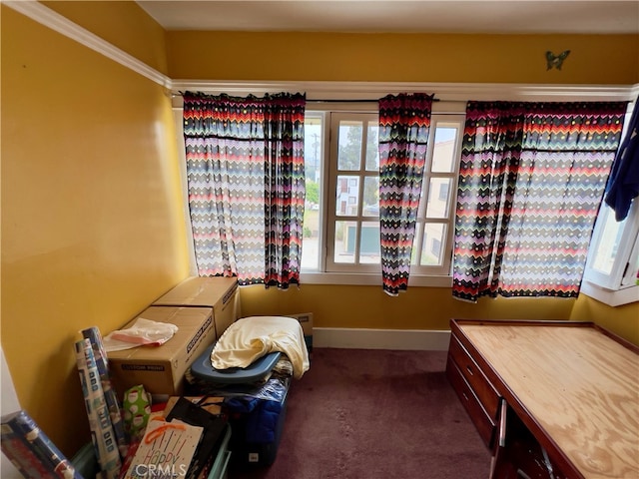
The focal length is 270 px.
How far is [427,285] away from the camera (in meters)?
2.13

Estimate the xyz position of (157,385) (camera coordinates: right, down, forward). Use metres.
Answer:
(-0.74, 0.67, 1.22)

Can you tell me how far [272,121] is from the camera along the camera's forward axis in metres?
1.81

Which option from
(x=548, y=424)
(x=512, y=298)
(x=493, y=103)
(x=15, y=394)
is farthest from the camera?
(x=512, y=298)

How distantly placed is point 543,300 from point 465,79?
180 cm

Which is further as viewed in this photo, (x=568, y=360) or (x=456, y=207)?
(x=456, y=207)

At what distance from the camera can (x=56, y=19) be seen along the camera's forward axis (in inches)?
40.2

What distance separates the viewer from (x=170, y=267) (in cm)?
186

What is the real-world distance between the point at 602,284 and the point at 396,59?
7.02 ft

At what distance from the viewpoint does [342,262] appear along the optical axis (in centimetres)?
214

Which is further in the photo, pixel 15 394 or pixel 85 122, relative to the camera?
pixel 85 122

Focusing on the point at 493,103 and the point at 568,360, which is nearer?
the point at 568,360

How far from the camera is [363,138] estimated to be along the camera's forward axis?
6.30 feet

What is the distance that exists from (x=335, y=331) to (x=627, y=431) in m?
1.59

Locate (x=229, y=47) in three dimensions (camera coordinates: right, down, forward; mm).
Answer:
(-612, -1301, 1801)

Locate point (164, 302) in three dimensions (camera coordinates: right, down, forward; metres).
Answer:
(-0.97, 0.40, 1.67)

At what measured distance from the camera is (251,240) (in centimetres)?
201

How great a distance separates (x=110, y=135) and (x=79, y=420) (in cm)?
132

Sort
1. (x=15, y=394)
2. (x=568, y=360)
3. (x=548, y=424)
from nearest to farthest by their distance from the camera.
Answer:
(x=15, y=394), (x=548, y=424), (x=568, y=360)

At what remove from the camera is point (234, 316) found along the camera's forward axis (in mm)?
2012

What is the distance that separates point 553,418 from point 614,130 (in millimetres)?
1887

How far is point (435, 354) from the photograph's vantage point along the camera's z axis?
219 cm

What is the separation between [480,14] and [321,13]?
0.93 m
